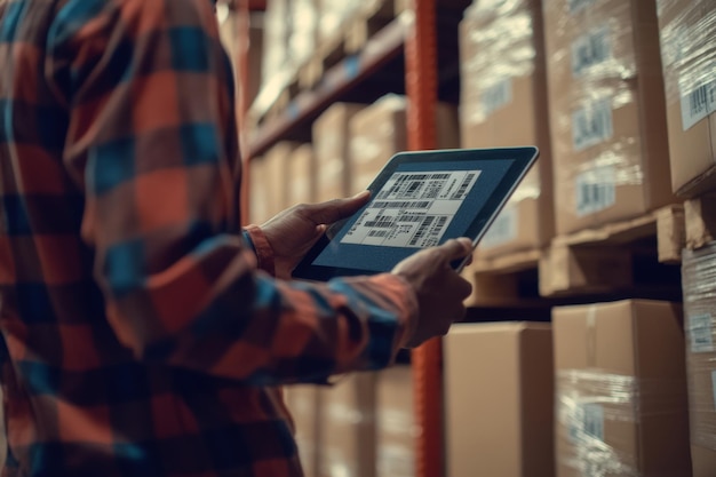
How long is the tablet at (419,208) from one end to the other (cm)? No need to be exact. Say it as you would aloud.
Twenty-six centimetres

